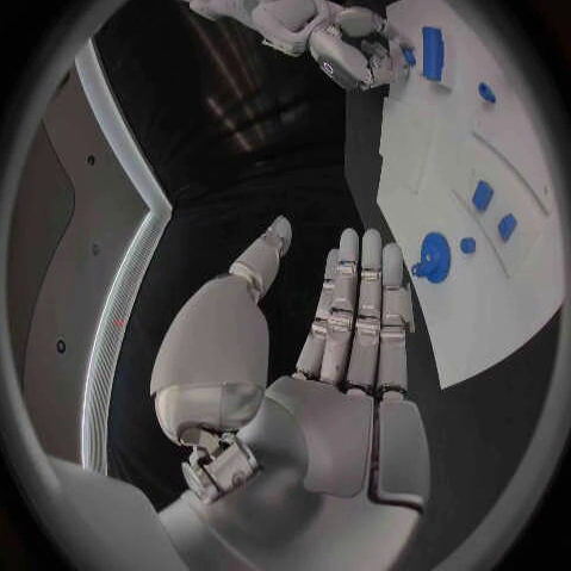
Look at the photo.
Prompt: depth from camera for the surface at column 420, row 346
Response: Approximately 25.0 centimeters.

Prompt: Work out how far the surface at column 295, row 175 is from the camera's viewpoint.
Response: Approximately 107.7 centimeters.

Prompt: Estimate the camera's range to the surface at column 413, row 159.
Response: Approximately 17.8 centimeters.

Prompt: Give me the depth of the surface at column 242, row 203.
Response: Approximately 110.8 centimeters.

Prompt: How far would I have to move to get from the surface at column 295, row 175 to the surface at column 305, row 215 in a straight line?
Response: Approximately 33.9 centimeters.

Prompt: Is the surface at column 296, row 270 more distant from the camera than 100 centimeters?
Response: No.

